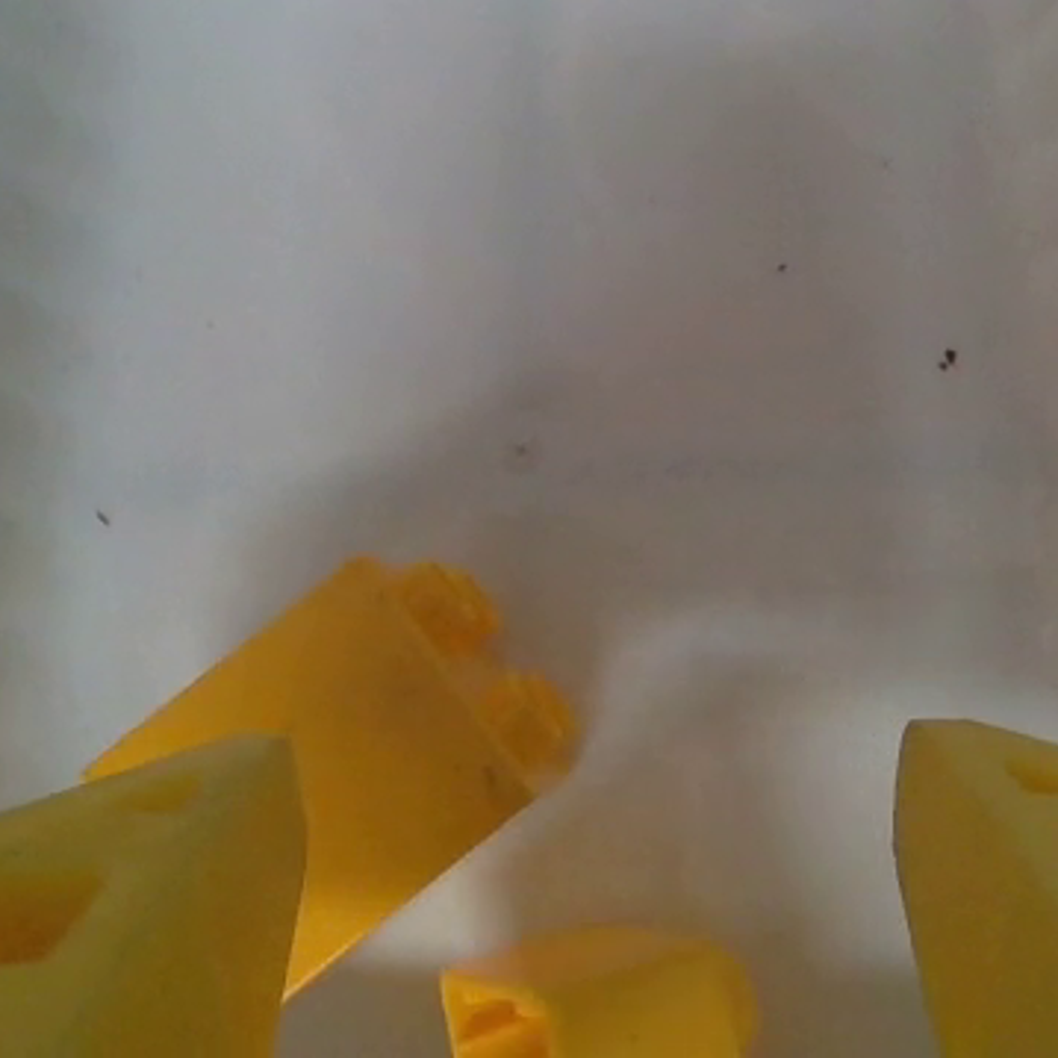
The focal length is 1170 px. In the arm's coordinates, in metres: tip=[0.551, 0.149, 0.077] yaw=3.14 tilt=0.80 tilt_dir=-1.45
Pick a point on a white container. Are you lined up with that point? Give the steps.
White container: at (741, 145)
Going straight down, the gripper lands at: (647, 779)
Gap right in the image ≈ 0.017 m
Gap up in the image ≈ 0.084 m
Image right, in the arm's axes = (cos(yaw), sin(yaw)) = (cos(3.14), sin(3.14)) = (-1.000, 0.002)
Image up, in the arm's axes = (-sin(yaw), cos(yaw)) = (-0.002, -1.000)
Move = gap right · image right + gap up · image up = 0.017 · (-1.000, 0.002) + 0.084 · (-0.002, -1.000) = (-0.017, -0.084) m
Goal = tip + move = (0.551, 0.149) + (-0.017, -0.084) = (0.534, 0.065) m
Distance to move = √((-0.017)² + (-0.084)²) = 0.086 m
Lined up (within 0.02 m)? 0.086 ≥ 0.02, so no
